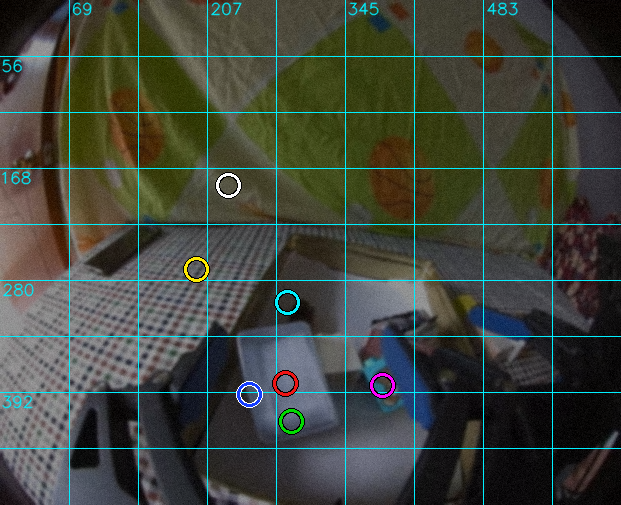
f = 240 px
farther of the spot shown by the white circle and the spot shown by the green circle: the spot shown by the white circle
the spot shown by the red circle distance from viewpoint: 13.8 cm
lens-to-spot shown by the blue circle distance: 12.7 cm
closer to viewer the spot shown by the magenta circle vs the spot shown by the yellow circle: the spot shown by the magenta circle
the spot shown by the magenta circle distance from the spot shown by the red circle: 7.0 cm
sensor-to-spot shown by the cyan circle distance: 24.9 cm
